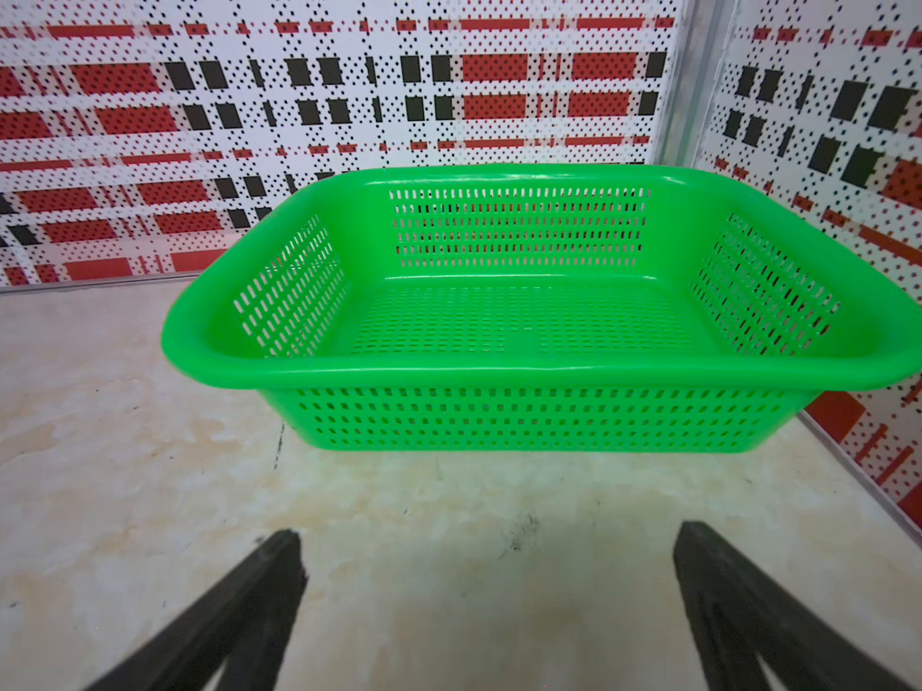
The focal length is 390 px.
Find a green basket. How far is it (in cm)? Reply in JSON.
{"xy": [503, 306], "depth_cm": 35.6}
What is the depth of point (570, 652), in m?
0.167
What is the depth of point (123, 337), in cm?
33.9
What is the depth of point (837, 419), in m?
0.287
